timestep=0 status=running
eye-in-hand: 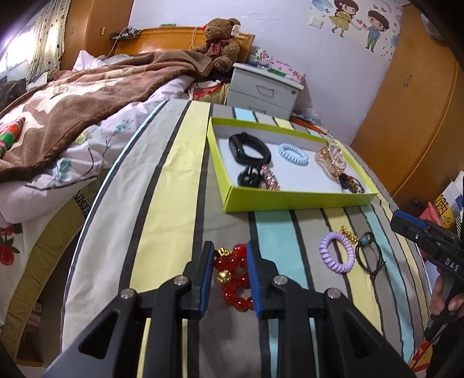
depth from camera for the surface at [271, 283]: around 7.3 cm
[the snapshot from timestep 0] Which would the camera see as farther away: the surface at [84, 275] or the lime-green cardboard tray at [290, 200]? the lime-green cardboard tray at [290, 200]
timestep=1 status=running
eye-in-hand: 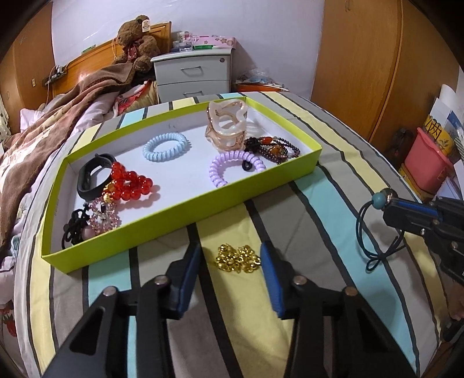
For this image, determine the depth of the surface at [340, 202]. around 15.6 cm
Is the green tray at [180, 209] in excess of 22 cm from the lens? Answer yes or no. no
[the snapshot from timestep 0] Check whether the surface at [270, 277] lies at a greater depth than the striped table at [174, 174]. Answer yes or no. no
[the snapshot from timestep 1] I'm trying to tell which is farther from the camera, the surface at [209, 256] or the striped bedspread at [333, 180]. the striped bedspread at [333, 180]
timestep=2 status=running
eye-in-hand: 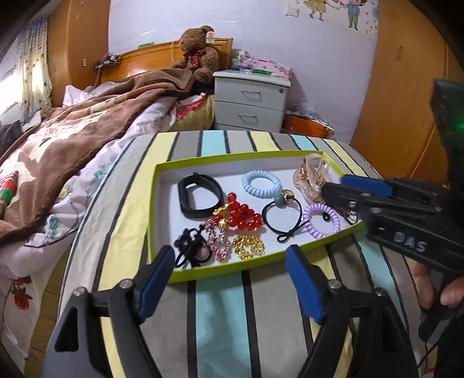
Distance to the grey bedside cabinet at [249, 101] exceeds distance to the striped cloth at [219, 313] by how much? around 70.3 cm
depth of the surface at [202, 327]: around 12.3 cm
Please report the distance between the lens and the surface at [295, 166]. around 28.4 cm
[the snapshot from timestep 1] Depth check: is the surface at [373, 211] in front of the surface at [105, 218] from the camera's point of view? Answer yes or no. no
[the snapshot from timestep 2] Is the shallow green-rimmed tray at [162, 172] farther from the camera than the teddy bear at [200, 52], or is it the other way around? the teddy bear
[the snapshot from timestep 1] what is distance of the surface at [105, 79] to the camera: around 60.3 cm
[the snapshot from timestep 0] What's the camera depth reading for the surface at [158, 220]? around 14.8 cm
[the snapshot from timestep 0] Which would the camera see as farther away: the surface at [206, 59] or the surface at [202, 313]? the surface at [206, 59]
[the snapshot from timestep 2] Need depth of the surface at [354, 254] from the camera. around 17.7 cm
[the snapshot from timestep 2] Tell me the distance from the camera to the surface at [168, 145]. around 32.2 cm
